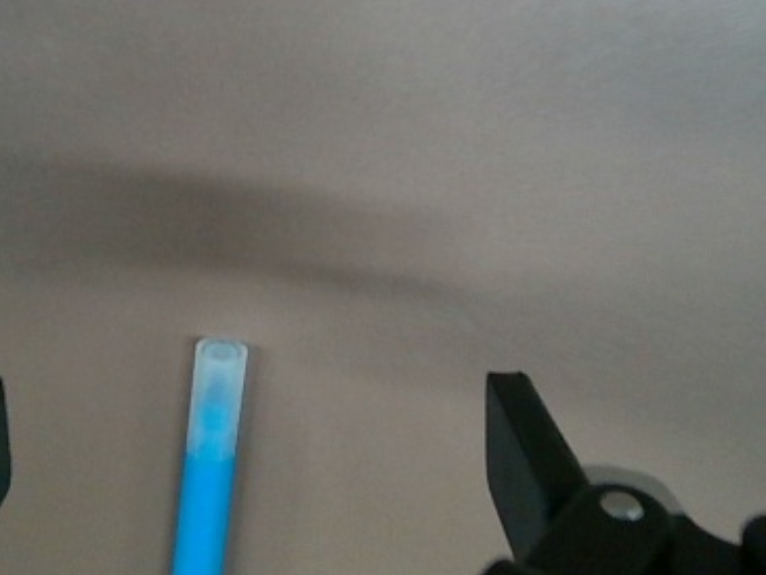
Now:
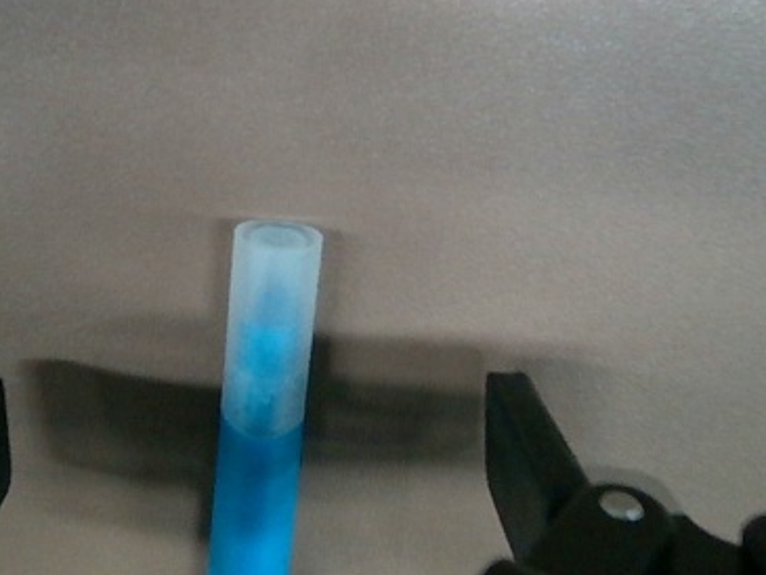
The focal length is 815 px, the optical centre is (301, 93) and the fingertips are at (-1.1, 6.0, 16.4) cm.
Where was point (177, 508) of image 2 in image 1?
[146, 528]
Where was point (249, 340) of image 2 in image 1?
[202, 411]
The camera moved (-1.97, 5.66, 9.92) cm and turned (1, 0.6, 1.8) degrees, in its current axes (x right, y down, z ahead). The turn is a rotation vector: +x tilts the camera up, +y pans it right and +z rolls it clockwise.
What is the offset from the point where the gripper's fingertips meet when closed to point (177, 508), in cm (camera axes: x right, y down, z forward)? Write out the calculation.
Same point in image 1: (146, 528)
Lens distortion: too large to triangulate
Depth by eye ≈ 15.4 cm
Right of the camera = (x - centre x) · depth / focal length = (177 - 301) · 15.4 / 815 = -2.3 cm
Down from the camera = (y - centre y) · depth / focal length = (508 - 93) · 15.4 / 815 = 7.8 cm
From the fingertips = (right, down, depth) - fingertips = (-2.3, 7.8, 15.4) - (-1.1, 6.0, 16.4) = (-1.2, 1.8, -1.0) cm
Between the fingers? no
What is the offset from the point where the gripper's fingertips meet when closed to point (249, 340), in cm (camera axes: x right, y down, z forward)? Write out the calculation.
Same point in image 1: (202, 411)
Lens distortion: small
Corrected for the turn = (202, 411) rotated by (-1, -0.6, -1.8) degrees = (203, 431)
Shift in y = 431 - 340 = 91 px
Pixels from centre = 431 - 93 = 338 px
Depth = (focal length · move down - pixels from centre · move ahead) / shift = (815 · 5.66 - 338 · 9.92) / 91 = (4612.9 - 3352.96) / 91 = 1259.94 / 91 = 13.8 cm
Right of the camera = (x - centre x) · depth / focal length = (249 - 301) · 13.8 / 815 = -0.9 cm
Down from the camera = (y - centre y) · depth / focal length = (340 - 93) · 13.8 / 815 = 4.2 cm
From the fingertips = (right, down, depth) - fingertips = (-0.9, 4.2, 13.8) - (-1.1, 6.0, 16.4) = (0.2, -1.8, -2.6) cm
Between the fingers? no
